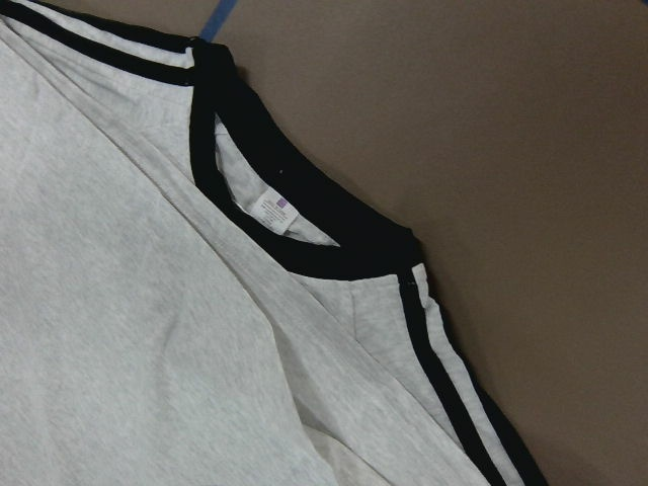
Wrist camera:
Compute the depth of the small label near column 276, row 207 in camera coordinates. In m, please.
I'd say 0.292 m.
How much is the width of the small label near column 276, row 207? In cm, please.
Looks like 2.8 cm.
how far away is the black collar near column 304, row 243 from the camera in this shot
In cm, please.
28.9 cm from the camera.
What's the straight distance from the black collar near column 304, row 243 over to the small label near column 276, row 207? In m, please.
It's about 0.029 m.
